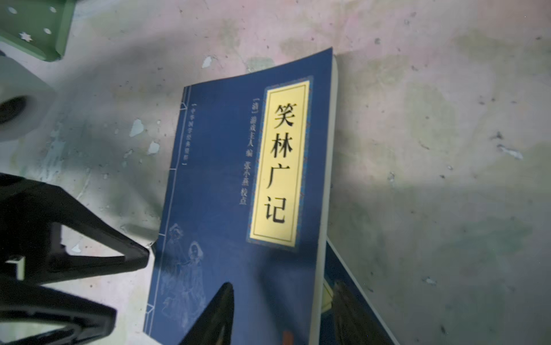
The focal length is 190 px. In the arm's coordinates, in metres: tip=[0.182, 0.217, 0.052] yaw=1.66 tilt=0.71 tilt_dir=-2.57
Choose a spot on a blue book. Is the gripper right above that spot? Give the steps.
Blue book: pixel (244, 231)
Spot straight below the gripper: (286, 283)
Error right in the picture ≈ -0.029 m
Error up in the picture ≈ 0.025 m
Picture right, in the arm's axes = (cos(yaw), sin(yaw)) = (cos(1.66), sin(1.66)) = (-0.089, 0.996)
Picture up, in the arm's axes = (-sin(yaw), cos(yaw)) = (-0.996, -0.089)
Move = error right × picture right + error up × picture up = -0.029 × (-0.089, 0.996) + 0.025 × (-0.996, -0.089) = (-0.022, -0.031) m
New position = tip + move = (0.182, 0.217) + (-0.022, -0.031) = (0.160, 0.186) m
Length of the move = √((-0.022)² + (-0.031)²) = 0.038 m
Lined up (within 0.02 m)? 0.038 ≥ 0.02, so no
